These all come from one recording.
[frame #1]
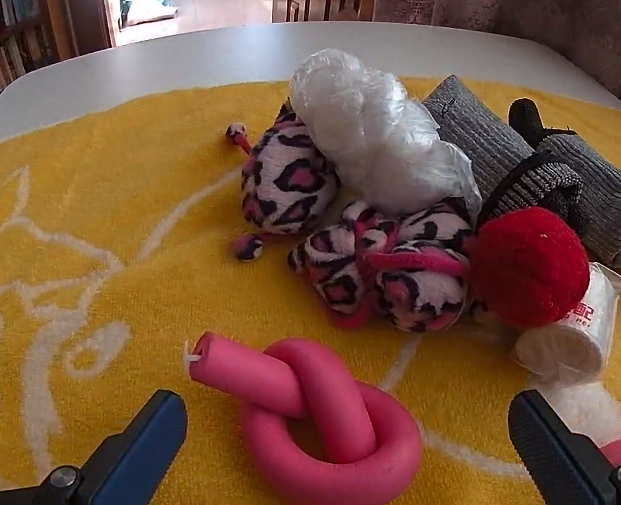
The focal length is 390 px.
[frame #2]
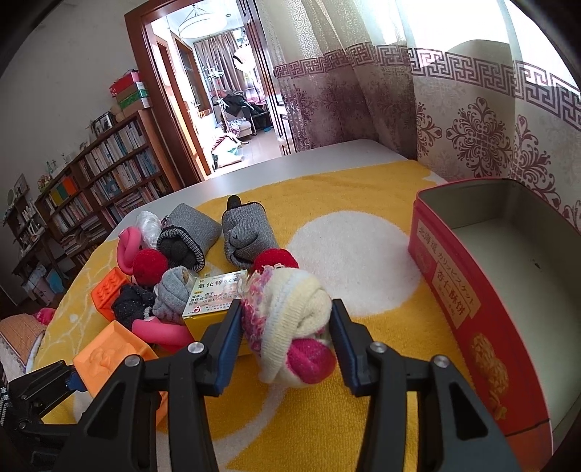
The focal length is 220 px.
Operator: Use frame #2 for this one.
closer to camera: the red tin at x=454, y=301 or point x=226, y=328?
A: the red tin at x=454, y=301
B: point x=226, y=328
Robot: B
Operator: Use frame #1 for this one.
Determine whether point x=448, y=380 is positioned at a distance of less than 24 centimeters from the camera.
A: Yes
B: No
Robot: A
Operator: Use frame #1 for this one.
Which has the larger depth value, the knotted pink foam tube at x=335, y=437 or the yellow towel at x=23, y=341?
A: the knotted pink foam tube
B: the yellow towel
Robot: B
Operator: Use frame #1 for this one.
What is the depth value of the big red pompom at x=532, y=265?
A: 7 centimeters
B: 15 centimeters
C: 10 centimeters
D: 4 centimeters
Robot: C
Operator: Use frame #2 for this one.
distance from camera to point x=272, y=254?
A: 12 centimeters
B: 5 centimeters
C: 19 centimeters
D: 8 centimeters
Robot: C
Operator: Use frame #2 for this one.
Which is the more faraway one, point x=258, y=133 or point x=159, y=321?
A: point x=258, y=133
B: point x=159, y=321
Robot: A
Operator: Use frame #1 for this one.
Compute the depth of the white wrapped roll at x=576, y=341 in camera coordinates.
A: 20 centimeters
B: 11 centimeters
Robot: B
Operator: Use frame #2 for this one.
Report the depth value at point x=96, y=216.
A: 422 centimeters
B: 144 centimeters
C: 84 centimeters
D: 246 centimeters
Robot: B
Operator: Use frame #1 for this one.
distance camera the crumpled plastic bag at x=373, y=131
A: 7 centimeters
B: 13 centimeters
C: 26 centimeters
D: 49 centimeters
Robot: B
